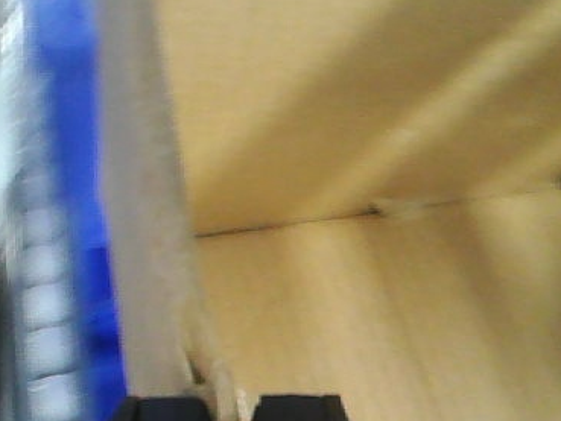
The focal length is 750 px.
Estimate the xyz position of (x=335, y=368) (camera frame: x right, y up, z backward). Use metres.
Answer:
(0.024, -0.069, -0.331)

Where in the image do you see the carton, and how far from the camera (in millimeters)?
(400, 277), 364 millimeters

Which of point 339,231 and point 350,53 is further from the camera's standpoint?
point 339,231

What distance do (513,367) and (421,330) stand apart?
0.04m

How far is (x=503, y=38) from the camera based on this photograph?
280 millimetres

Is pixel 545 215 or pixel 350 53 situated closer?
pixel 350 53

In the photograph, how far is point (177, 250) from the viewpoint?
0.12 meters

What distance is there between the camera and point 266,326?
1.093 ft

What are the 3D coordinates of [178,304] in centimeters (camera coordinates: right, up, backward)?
(-1.5, -1.4, -11.1)

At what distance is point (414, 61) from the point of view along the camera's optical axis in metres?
0.28

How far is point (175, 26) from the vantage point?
0.23 m

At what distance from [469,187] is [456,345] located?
79mm

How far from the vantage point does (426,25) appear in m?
0.26

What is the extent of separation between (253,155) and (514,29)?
0.343 ft

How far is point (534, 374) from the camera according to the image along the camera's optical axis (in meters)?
0.35

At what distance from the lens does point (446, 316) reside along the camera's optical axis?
35.9cm

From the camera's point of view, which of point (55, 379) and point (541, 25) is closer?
point (541, 25)
